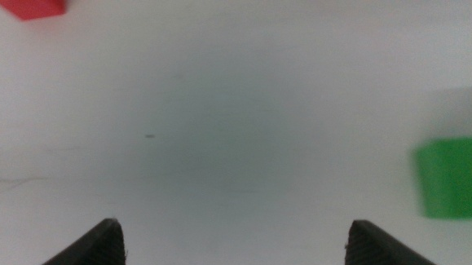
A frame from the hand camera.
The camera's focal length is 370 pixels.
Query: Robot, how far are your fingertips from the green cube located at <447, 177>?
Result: Approx. 17.1 centimetres
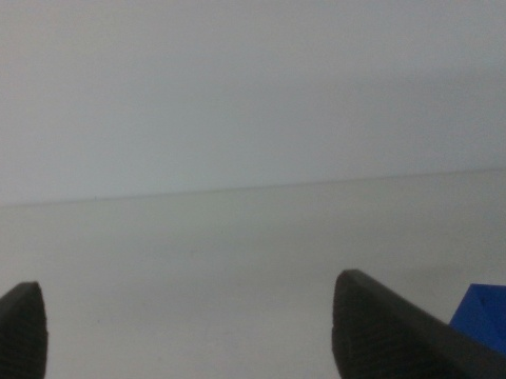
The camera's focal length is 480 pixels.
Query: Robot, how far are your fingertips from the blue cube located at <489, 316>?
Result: Approx. 35.9 centimetres
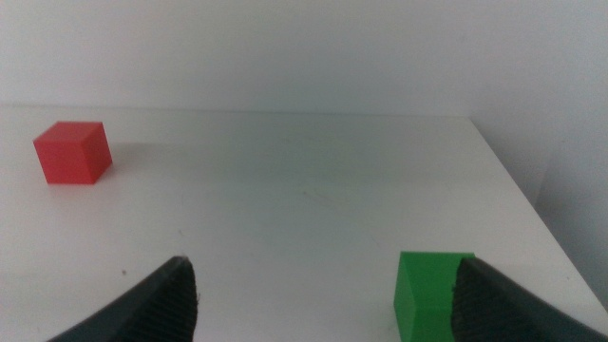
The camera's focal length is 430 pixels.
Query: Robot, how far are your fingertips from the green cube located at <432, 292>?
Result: Approx. 15.7 centimetres
